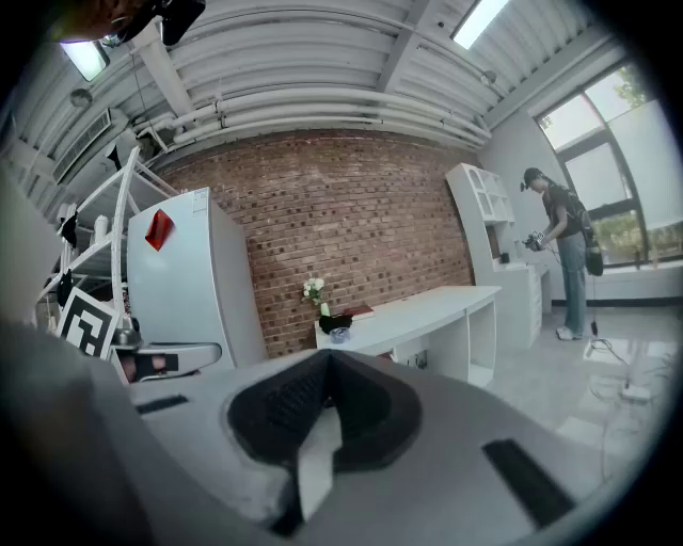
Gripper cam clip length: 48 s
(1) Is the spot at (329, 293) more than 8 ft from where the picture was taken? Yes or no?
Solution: No
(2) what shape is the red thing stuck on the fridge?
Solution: Diamond, roughly
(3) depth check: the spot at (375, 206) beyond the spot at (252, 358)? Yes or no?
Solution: Yes
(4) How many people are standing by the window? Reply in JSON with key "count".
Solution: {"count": 1}
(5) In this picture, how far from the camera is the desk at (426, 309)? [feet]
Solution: About 2.8 ft from the camera.
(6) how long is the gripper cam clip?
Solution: 48 s
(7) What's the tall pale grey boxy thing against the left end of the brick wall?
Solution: A fridge
